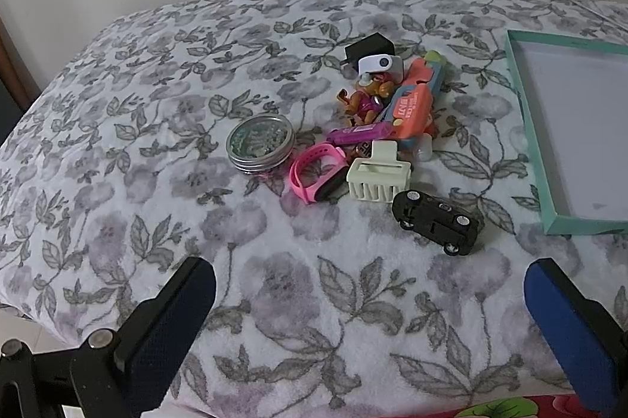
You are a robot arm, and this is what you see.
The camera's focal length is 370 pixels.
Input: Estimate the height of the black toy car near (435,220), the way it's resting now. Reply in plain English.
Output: Its top is 0.03 m up.
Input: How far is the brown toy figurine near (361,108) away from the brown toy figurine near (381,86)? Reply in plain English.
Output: Approximately 0.03 m.
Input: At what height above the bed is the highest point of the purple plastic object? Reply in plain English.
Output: It reaches 0.04 m.
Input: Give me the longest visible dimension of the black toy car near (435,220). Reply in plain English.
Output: It's about 0.07 m long.
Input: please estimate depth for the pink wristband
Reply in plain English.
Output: I'd estimate 0.32 m.
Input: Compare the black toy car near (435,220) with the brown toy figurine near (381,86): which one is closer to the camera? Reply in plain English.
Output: Closer: the black toy car
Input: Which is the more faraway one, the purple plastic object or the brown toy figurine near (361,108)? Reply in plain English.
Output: The brown toy figurine, it's more distant.
